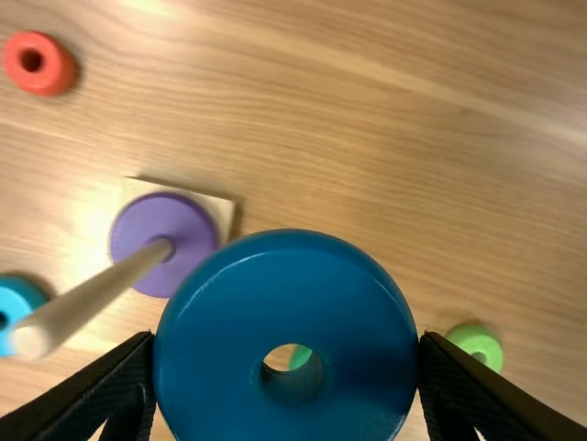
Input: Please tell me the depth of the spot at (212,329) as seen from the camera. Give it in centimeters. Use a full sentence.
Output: Looking through the camera, the spot at (212,329) is about 8.1 cm away.
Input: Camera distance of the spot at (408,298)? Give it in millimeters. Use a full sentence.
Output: The spot at (408,298) sits 314 mm from the camera.
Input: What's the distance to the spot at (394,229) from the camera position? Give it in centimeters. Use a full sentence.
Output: The spot at (394,229) has a depth from the camera of 30.5 cm.
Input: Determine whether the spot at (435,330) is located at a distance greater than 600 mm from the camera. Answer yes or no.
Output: No.
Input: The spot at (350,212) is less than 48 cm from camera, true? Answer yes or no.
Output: Yes.
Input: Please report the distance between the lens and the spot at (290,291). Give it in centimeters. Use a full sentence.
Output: The camera sees the spot at (290,291) at a depth of 8.1 cm.
